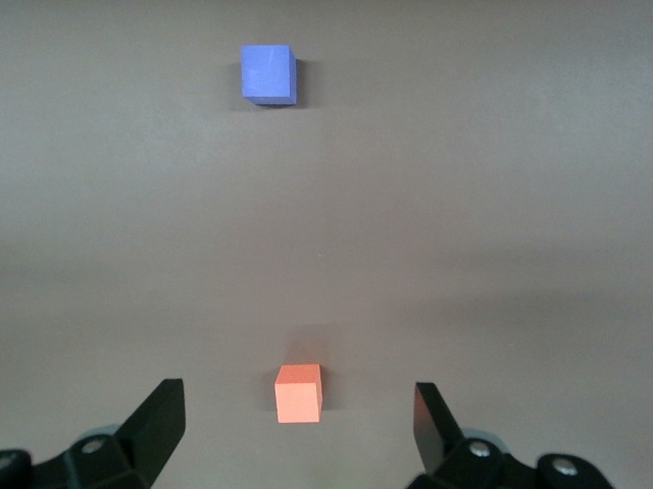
Once the picture is rotated 180 degrees, which would have the smaller top-origin y pixel value, the purple block at pixel <268, 75> or the orange block at pixel <299, 394>?
Answer: the orange block
If the photo is revealed on screen with a downward wipe, which of the orange block at pixel <299, 394> or the purple block at pixel <268, 75> shows up first?
Answer: the purple block
